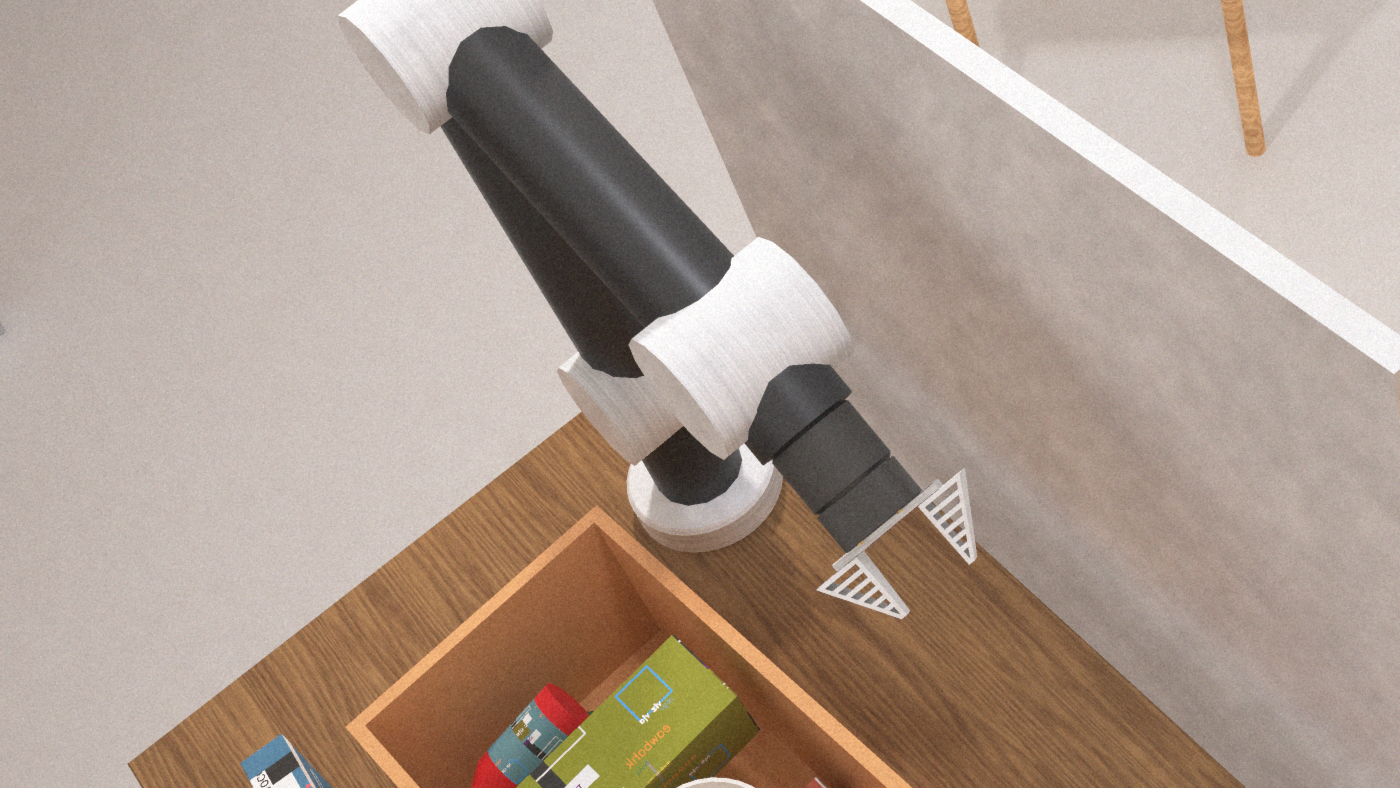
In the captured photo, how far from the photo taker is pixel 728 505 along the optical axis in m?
1.878

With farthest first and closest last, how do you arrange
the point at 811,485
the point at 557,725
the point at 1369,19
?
the point at 1369,19
the point at 557,725
the point at 811,485

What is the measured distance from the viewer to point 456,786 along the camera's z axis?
1795 mm

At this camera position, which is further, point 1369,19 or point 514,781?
point 1369,19

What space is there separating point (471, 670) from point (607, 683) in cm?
15.4

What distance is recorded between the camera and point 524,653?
5.787 ft

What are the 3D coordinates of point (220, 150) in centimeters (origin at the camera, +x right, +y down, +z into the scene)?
(-85.4, -43.4, 391.6)

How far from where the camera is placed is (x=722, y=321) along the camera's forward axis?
4.700 feet

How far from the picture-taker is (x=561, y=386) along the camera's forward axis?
131.08 inches

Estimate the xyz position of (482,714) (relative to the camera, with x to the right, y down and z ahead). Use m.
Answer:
(-0.175, 0.258, 1.769)

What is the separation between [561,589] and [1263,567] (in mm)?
560

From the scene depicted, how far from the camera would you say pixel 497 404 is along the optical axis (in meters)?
3.348

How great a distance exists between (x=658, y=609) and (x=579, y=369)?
206 mm

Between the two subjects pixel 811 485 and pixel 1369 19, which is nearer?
pixel 811 485

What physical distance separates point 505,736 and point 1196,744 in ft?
1.736

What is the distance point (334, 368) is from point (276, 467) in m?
0.194

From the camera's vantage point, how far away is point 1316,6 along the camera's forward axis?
3322mm

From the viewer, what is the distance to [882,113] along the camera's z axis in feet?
5.027

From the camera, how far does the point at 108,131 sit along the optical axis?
4.049m

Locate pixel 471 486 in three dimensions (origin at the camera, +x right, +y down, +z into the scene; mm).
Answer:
(-339, 137, 3265)

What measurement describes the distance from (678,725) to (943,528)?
11.04 inches

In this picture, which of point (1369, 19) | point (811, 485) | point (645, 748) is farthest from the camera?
point (1369, 19)

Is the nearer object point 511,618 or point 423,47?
point 423,47
